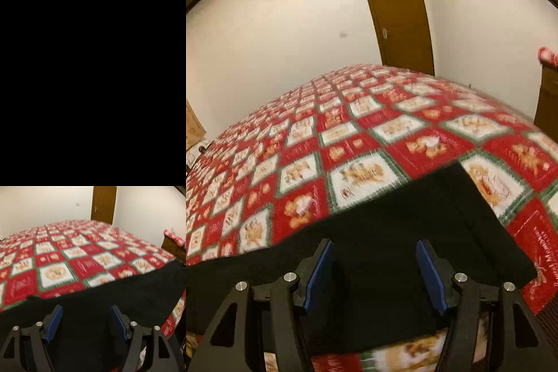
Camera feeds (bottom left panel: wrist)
Depth of the spot at pixel (101,347) from the viewer? [centimeters] Just the number.
8.5
Tell me how far it is between the spot at pixel (103,235) and the spot at pixel (66,268). [centimeters] Just the number.
41.9
Work out how far the spot at pixel (31,235) is from the camera's viewpoint. [centimeters] Just the number.
50.3
